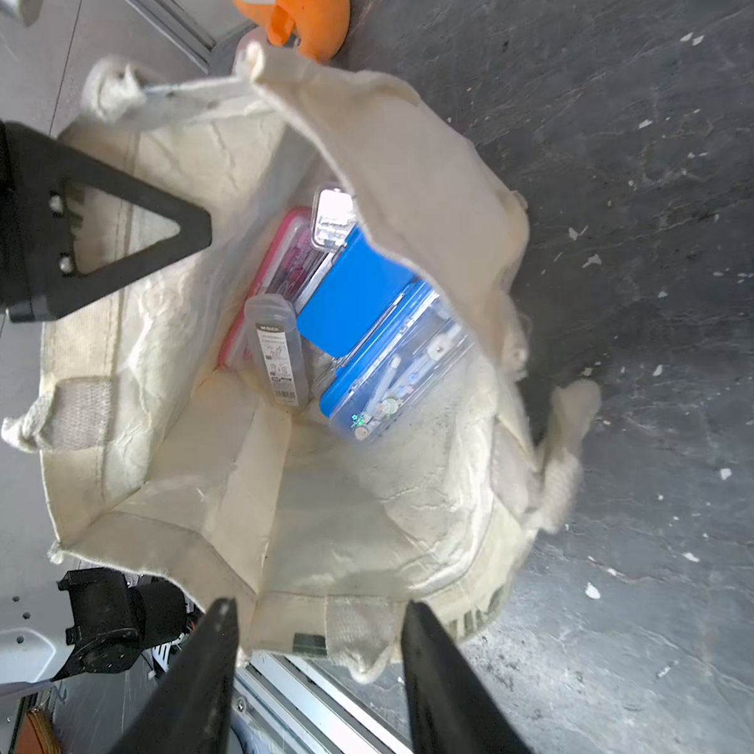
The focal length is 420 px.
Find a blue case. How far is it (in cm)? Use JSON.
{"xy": [360, 287], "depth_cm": 31.6}
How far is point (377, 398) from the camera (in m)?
0.338
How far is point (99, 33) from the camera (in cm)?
63.9
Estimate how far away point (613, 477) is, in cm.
26.9
